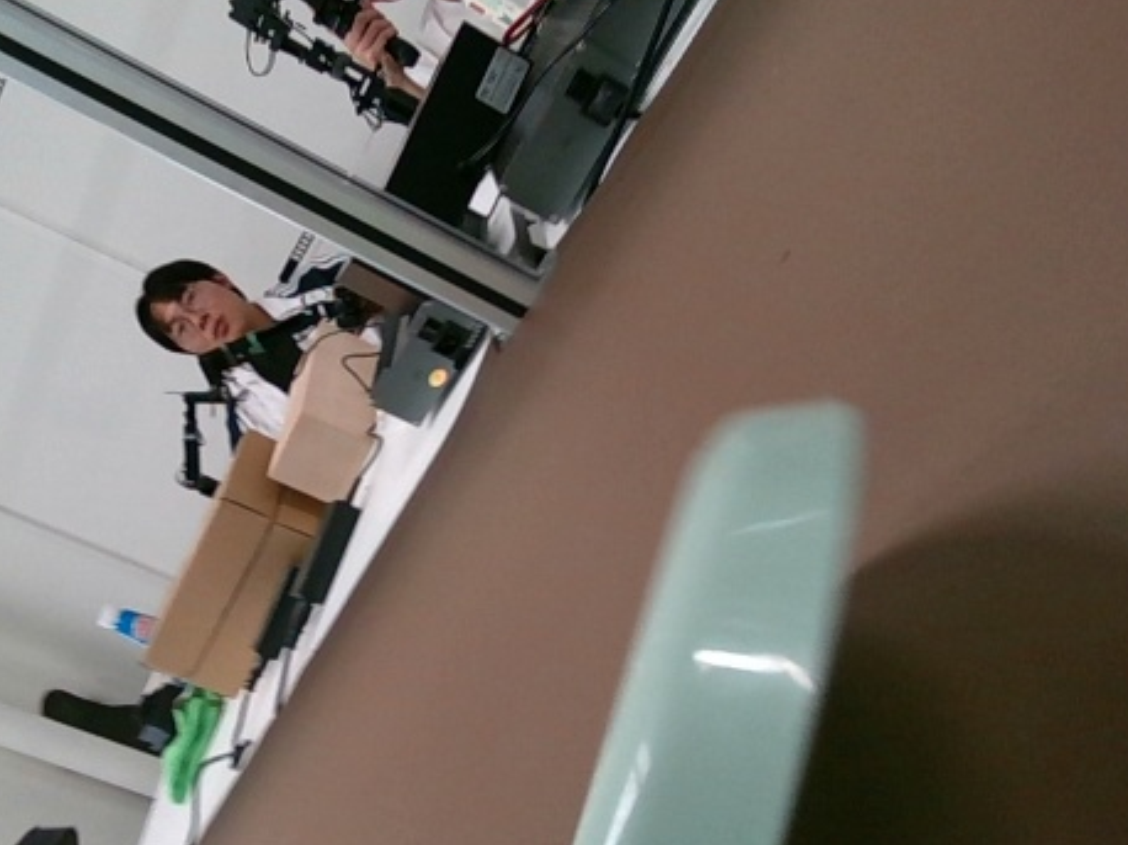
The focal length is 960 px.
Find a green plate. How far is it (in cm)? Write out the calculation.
Position in the image: (713, 705)
Edge pixels: (611, 718), (802, 776)
Span in pixels = √((802 - 611)² + (776 - 718)²) = 200 px
True span ≈ 2.9 cm
Distance from the camera = focal length · true span / span in pixels = 960 · 2.9 / 200 = 13.9 cm
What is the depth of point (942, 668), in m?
0.214
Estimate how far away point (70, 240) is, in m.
2.380
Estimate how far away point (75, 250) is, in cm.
238.8
